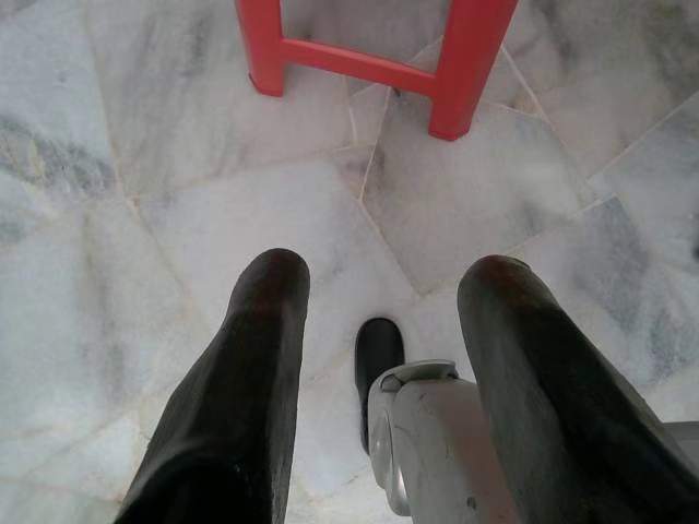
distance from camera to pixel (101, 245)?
approx. 66.6 centimetres

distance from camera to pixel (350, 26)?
approx. 68.9 centimetres

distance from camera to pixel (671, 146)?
approx. 67.7 centimetres

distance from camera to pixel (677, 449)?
approx. 5.8 centimetres

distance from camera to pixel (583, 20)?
approx. 69.3 centimetres

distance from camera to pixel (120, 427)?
approx. 64.8 centimetres

